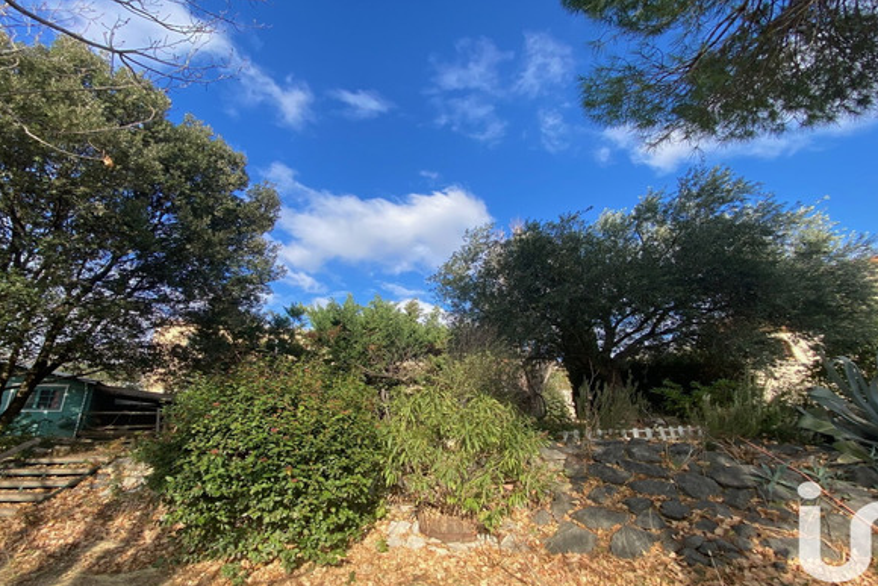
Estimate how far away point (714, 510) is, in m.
3.83
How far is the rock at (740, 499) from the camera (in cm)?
389.8
